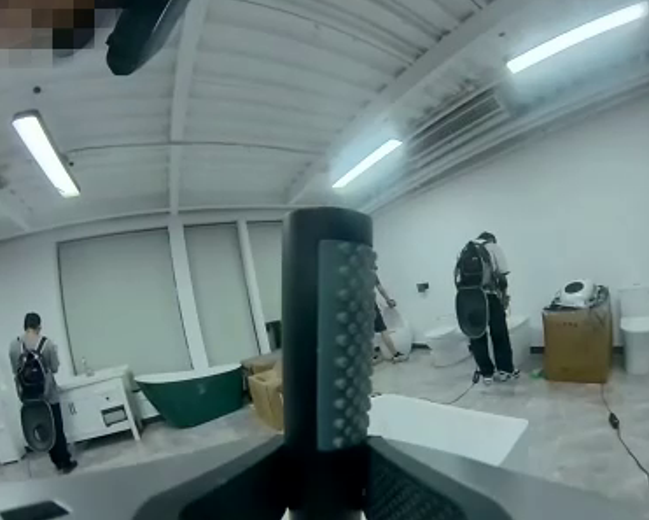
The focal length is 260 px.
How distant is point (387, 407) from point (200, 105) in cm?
262.0

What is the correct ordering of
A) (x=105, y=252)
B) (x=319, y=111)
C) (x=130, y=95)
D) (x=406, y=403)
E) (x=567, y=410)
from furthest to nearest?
(x=105, y=252)
(x=319, y=111)
(x=130, y=95)
(x=567, y=410)
(x=406, y=403)

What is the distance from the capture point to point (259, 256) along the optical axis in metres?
4.024

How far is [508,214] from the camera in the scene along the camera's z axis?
2.805 meters

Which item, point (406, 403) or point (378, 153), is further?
point (378, 153)

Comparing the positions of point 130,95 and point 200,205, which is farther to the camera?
point 200,205

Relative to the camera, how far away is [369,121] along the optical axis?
2500mm

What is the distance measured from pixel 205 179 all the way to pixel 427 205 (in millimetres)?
3049

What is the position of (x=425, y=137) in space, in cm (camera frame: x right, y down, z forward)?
(112.4, -141.7, 284.6)

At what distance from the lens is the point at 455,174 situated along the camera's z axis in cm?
336.1

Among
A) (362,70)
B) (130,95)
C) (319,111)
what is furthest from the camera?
(319,111)

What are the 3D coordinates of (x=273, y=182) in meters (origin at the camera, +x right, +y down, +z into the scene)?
(-0.715, -1.103, 3.761)

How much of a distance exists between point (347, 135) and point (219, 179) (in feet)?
5.473

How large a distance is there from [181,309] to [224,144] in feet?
7.237

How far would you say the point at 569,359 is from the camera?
5.464ft

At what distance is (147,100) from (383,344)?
3905 mm

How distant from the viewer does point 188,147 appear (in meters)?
2.521

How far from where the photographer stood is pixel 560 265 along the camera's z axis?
2.313m

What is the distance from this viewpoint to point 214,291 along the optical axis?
361.2 cm

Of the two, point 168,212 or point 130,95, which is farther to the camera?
point 168,212

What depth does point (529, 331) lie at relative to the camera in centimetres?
253.8

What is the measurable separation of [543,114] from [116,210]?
16.105 feet

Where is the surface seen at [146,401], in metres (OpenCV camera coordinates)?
(-2.287, 1.691, 2.666)
